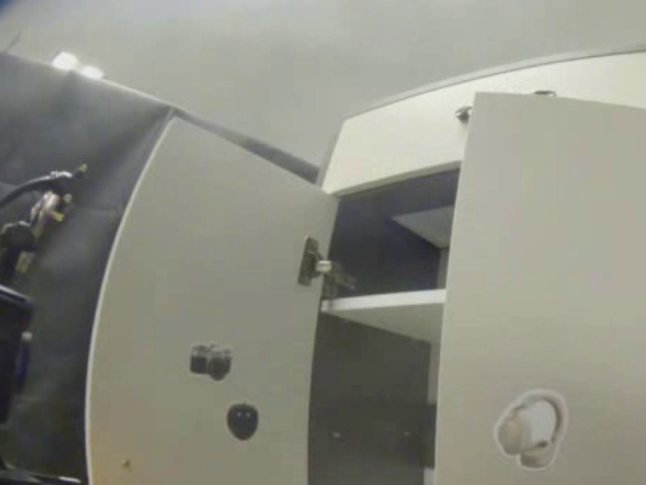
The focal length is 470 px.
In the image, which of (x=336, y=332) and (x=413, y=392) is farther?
(x=413, y=392)

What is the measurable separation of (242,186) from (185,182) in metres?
0.071

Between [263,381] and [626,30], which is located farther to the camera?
[626,30]

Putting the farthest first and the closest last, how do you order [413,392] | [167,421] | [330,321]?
[413,392], [330,321], [167,421]

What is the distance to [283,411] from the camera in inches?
18.87

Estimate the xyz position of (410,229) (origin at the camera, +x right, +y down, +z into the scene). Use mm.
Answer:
(133, -21, 701)

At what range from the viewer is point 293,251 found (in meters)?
0.541

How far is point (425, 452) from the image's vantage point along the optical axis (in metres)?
0.644

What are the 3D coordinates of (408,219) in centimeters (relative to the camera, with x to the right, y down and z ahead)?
(11.8, -3.6, 64.9)

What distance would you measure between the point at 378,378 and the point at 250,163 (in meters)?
0.362

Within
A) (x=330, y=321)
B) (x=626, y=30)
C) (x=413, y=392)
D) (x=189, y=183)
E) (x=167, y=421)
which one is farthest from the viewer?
(x=626, y=30)

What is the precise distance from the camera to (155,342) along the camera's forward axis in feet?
1.324

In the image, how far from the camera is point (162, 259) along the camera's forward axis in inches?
16.80

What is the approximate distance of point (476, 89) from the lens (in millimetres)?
509

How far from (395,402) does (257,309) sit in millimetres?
282

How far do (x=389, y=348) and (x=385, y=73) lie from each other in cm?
159.3

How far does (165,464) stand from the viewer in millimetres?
372

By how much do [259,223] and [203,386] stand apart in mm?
196

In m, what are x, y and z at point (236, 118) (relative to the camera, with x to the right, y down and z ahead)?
(-0.352, -0.506, 1.626)

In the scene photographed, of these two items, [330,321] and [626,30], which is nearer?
[330,321]

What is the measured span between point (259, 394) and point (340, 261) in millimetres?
214

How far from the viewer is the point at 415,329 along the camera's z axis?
0.624 m

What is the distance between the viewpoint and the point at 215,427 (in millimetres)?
420
